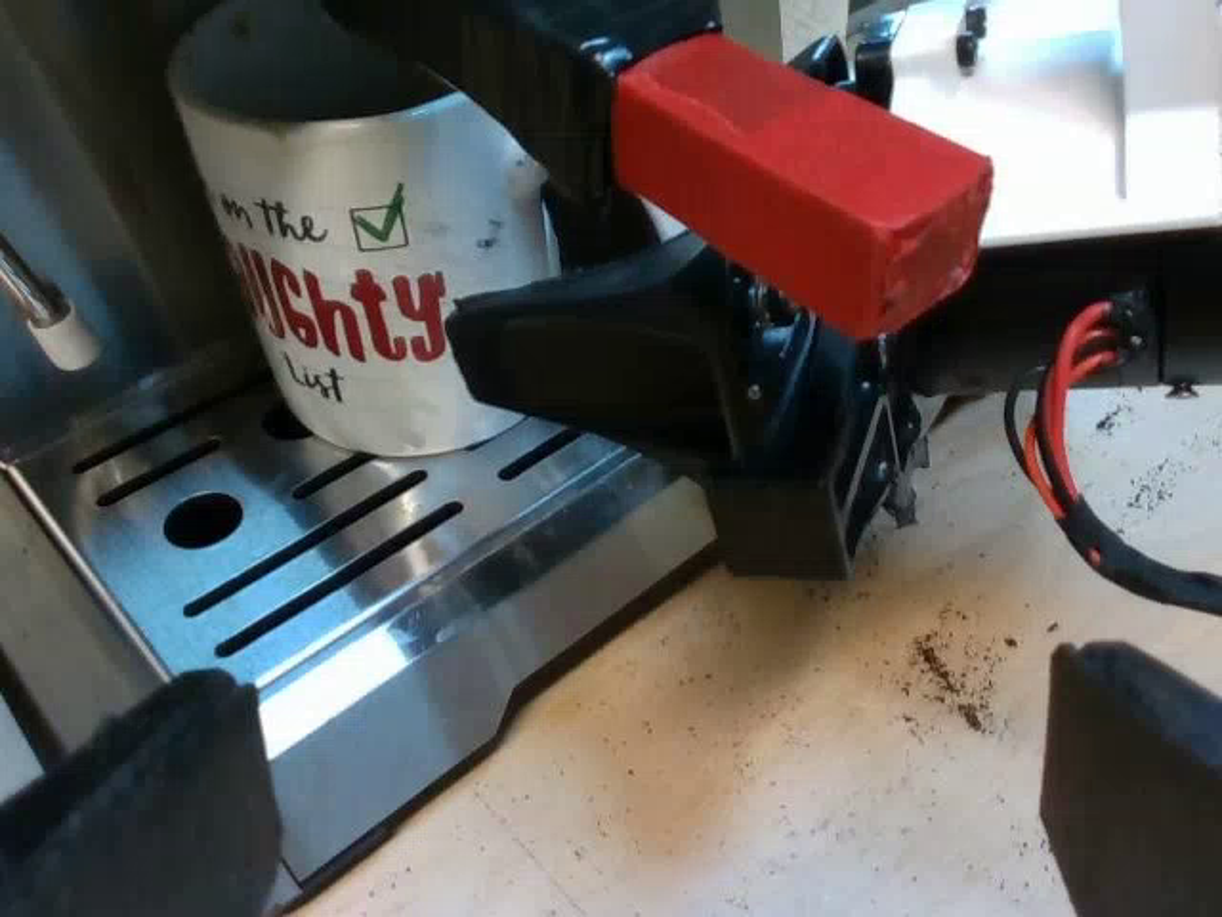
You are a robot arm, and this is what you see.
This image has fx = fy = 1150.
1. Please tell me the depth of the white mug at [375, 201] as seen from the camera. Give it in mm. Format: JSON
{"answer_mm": 238}
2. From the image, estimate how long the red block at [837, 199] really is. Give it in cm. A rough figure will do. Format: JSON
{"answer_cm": 5}
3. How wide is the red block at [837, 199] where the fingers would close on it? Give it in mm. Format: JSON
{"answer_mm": 24}
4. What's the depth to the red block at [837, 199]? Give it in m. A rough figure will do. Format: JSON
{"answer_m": 0.13}
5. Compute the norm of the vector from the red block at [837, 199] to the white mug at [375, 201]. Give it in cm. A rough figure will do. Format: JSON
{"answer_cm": 14}
